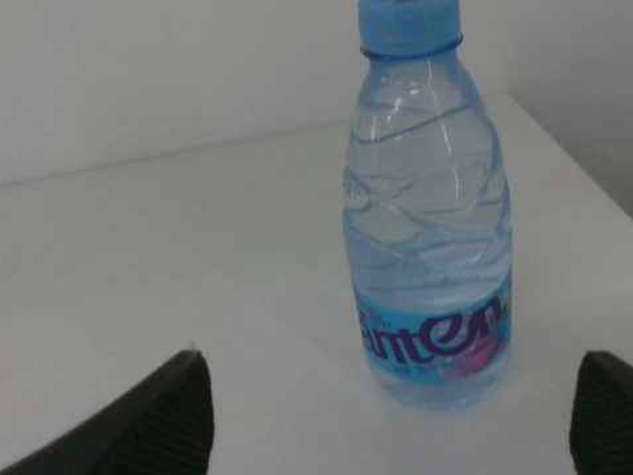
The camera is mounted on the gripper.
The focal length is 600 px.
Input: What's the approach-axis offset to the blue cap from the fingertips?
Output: around 89 millimeters
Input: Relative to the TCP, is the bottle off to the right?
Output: yep
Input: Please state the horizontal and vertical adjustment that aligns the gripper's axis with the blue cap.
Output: right: 8 millimeters; up: 68 millimeters
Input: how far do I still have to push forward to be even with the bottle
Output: around 98 millimeters
